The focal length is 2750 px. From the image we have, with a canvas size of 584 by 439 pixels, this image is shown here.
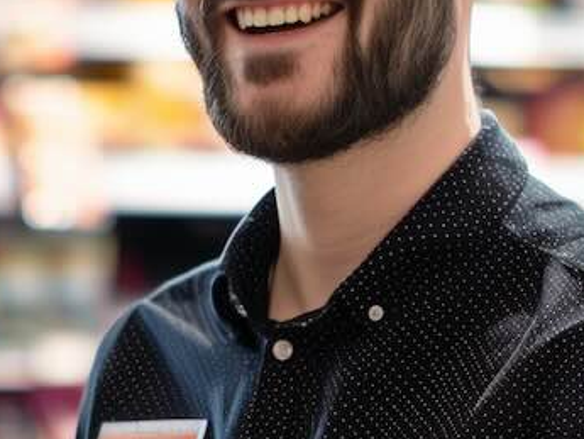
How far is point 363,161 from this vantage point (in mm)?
2297

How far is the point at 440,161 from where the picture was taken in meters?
2.33

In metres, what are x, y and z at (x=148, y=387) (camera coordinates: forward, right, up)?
(2.46, -0.13, -0.15)

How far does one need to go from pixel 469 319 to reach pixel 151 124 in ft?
11.1

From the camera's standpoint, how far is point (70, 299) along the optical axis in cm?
544

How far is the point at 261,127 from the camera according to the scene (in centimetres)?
228

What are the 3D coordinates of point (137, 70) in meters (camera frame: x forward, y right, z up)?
(5.67, -0.32, 0.31)

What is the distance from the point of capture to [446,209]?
2.29 metres

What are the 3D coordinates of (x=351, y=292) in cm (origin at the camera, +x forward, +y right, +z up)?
(226, 5, -6)

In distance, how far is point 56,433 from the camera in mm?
5482

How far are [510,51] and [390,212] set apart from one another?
3723 mm

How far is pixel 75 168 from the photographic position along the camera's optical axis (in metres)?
5.38

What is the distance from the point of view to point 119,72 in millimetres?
5800

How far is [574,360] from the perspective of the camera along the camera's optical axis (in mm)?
2141

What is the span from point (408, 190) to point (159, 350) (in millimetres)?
313
